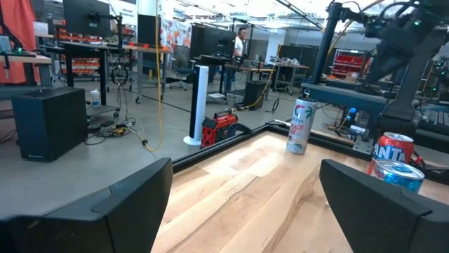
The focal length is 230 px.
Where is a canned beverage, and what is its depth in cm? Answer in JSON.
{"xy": [304, 109], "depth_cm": 61.9}
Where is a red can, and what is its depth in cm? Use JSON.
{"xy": [393, 147], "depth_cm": 47.9}
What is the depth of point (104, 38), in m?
3.063
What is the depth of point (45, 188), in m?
1.593
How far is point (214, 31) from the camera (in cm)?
392.0
